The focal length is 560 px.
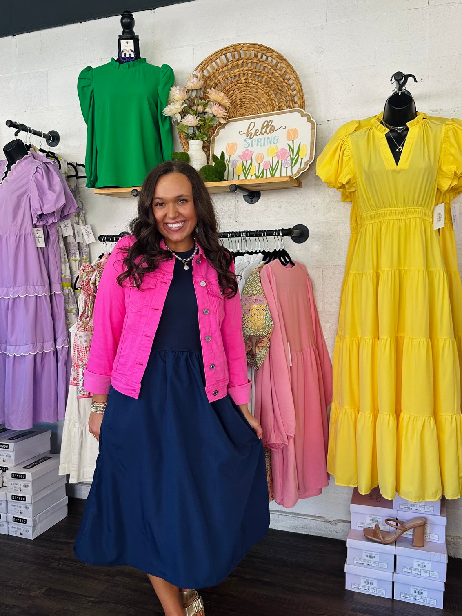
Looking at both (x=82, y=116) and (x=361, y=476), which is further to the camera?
(x=82, y=116)

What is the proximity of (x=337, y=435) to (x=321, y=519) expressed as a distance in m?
0.65

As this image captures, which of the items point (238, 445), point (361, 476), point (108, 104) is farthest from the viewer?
point (108, 104)

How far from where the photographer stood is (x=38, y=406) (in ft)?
9.49

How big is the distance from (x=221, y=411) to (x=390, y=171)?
3.73ft

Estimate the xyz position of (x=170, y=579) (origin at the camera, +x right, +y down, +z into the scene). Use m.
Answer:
(-0.19, 0.85, 1.76)

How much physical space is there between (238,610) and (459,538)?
1.08m

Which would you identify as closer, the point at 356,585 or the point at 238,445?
the point at 238,445

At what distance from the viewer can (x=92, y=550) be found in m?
1.84

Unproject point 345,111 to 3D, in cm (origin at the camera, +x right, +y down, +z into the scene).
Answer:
(54, -92, 262)

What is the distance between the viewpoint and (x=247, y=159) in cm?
266

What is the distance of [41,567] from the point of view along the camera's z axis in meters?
2.44

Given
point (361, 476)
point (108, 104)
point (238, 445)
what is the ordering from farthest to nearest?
1. point (108, 104)
2. point (361, 476)
3. point (238, 445)

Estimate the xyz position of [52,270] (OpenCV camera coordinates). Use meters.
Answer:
(-0.96, -0.20, 2.94)

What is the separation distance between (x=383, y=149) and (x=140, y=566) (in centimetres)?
176

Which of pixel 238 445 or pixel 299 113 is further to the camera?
pixel 299 113

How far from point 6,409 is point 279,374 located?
1479 mm

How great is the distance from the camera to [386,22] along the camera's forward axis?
8.28 feet

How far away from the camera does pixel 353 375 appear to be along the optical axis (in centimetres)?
233

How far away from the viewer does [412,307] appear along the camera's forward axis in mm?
2173

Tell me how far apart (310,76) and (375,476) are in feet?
6.05

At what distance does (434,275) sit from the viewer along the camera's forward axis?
220 centimetres

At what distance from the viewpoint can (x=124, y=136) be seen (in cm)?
279
